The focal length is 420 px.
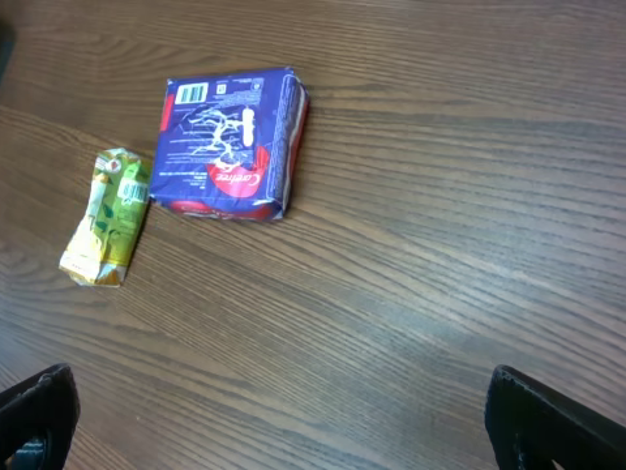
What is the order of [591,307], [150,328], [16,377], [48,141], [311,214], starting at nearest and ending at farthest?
[591,307] → [311,214] → [150,328] → [16,377] → [48,141]

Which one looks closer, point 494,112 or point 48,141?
point 494,112

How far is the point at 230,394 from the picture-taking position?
36.4 centimetres

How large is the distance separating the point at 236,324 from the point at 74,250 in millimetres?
177

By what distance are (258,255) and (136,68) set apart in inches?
10.93

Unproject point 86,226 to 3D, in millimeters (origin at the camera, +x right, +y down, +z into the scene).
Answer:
(-218, -8, 390)

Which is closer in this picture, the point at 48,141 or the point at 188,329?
the point at 188,329

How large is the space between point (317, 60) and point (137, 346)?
12.81 inches

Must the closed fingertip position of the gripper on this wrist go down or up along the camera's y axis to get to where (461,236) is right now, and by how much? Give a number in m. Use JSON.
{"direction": "up", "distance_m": 0.033}

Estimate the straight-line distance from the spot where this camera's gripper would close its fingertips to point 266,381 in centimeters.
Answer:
27.8

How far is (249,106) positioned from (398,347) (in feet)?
0.737

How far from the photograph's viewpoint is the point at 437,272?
1.087 feet

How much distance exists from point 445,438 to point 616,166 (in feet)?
0.738

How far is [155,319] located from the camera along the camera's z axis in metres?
0.401

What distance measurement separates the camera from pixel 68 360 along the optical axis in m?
0.424

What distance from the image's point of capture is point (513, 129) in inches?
13.18

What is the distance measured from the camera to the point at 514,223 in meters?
0.322

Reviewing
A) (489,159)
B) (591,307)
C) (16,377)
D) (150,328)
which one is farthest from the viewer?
(16,377)

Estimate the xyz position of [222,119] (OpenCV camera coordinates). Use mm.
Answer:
(-76, -96, 348)

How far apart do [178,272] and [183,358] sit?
81 mm

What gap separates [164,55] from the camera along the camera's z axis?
1.515 ft

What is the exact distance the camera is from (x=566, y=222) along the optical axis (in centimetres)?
31.2

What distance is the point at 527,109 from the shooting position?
334 mm

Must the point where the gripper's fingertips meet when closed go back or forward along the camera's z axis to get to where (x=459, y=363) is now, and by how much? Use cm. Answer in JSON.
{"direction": "forward", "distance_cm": 22.0}

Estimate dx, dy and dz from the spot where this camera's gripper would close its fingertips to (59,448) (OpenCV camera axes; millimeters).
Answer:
(-45, 10, -10)

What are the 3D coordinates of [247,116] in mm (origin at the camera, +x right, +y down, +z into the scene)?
(-54, -96, 341)

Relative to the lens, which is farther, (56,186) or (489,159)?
(56,186)
